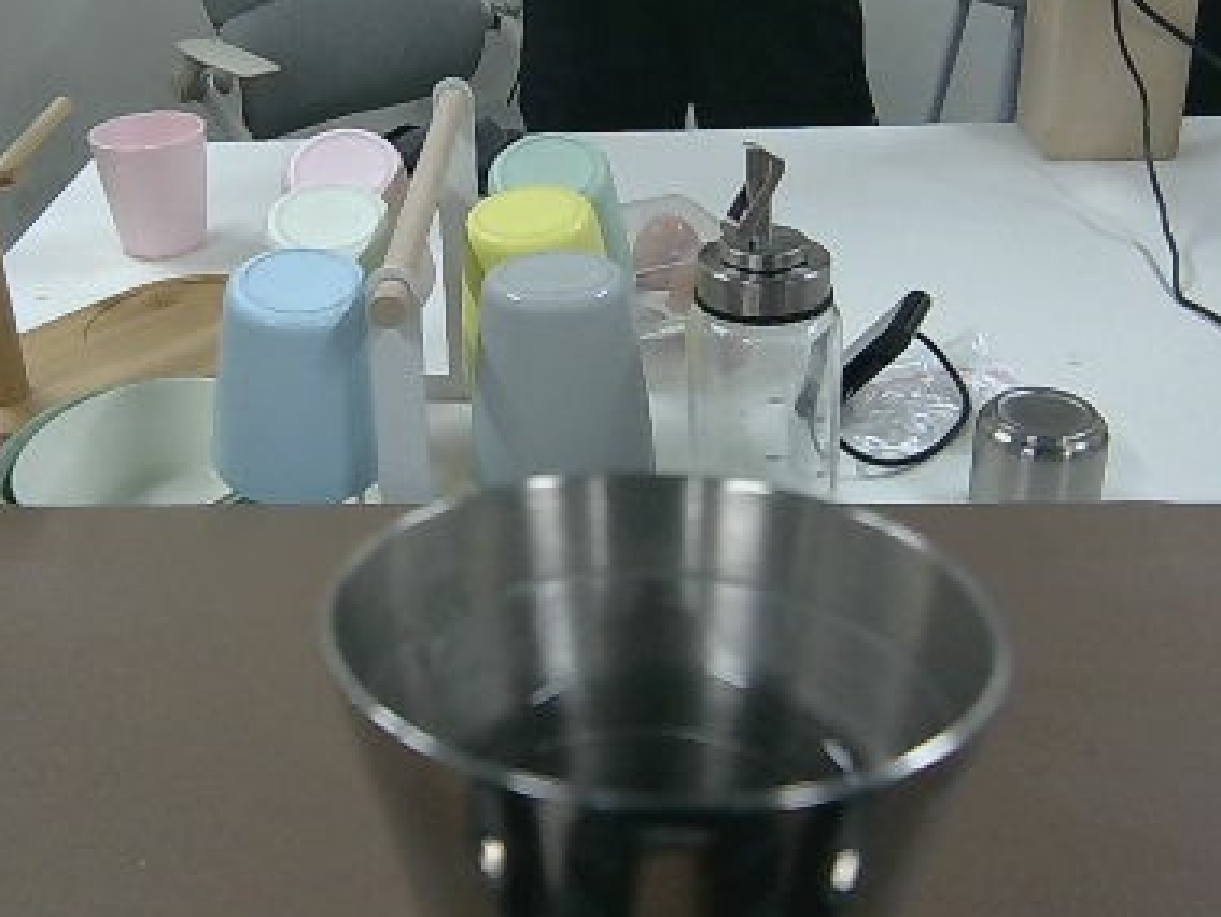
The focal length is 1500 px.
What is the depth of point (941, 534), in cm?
49.7
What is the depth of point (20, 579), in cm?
49.8
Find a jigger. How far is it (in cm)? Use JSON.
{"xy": [670, 715], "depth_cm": 23.9}
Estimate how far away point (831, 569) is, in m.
0.24
